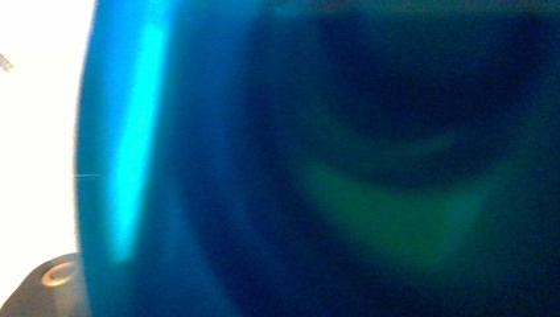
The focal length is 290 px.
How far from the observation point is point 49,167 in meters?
0.23

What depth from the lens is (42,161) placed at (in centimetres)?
23.7

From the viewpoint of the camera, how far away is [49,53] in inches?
10.82

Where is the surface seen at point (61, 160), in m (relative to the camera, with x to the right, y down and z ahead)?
(-0.181, 0.001, 0.236)

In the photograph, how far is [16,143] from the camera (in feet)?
0.81

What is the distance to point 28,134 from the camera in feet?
0.81

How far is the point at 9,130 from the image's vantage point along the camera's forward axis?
0.823 ft

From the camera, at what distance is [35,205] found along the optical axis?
226 millimetres

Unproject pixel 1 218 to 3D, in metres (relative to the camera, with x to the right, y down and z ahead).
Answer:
(-0.219, 0.047, 0.224)

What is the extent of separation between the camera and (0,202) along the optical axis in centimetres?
22.9

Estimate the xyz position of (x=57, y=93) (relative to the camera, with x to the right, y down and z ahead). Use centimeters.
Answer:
(-20.3, -6.0, 25.9)

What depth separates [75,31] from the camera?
281mm
